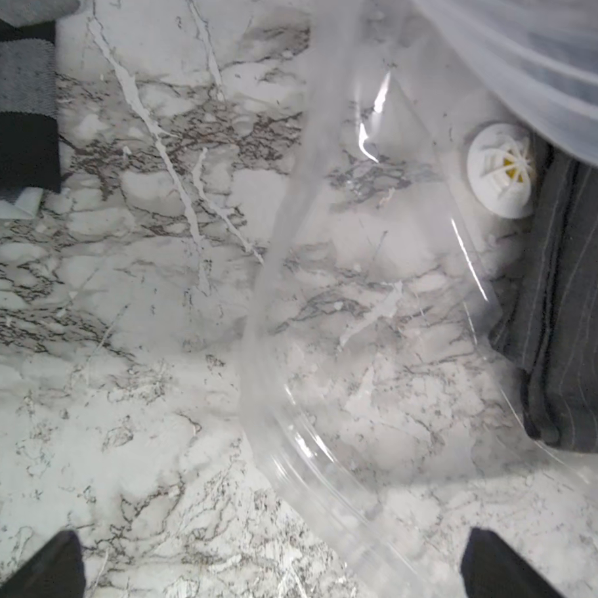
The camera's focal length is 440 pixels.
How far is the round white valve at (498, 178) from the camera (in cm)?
26.0
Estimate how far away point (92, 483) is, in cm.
20.9
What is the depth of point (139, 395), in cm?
21.7
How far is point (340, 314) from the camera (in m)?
0.237
